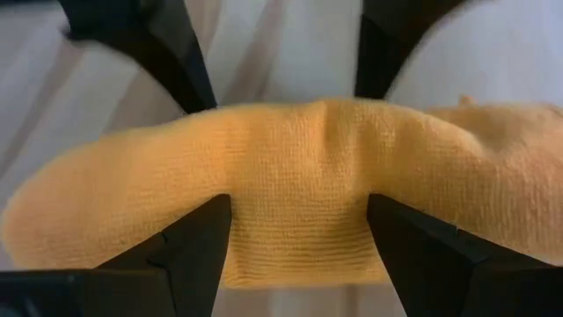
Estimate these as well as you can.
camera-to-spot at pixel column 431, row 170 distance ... 0.103 metres
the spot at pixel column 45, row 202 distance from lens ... 0.103 metres
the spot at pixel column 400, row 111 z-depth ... 0.114 metres
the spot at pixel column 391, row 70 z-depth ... 0.120 metres
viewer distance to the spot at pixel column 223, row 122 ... 0.115 metres
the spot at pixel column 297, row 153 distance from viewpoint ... 0.112 metres
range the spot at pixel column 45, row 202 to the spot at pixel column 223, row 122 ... 0.071 metres
